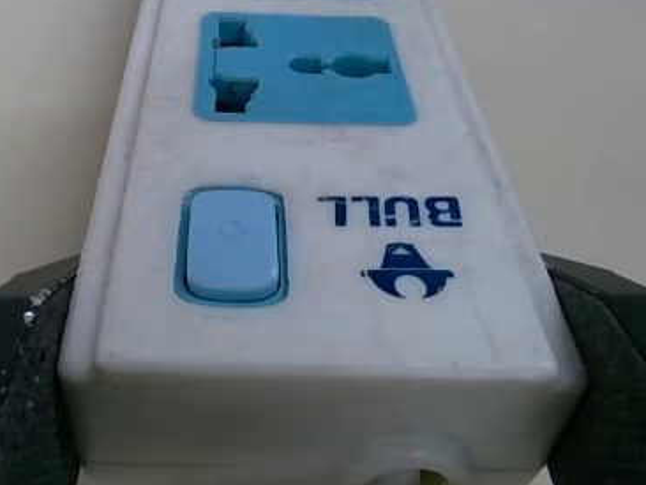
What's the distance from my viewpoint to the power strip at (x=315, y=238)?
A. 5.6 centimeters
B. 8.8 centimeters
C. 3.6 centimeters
B.
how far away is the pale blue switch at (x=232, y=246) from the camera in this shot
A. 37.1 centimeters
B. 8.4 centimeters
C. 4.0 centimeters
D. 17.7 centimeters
B.
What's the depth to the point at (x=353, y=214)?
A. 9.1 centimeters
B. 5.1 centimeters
A.
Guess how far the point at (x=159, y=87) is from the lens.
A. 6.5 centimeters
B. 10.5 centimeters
B.
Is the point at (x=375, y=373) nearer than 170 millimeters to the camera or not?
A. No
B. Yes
B.
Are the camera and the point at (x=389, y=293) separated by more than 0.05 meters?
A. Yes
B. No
A.
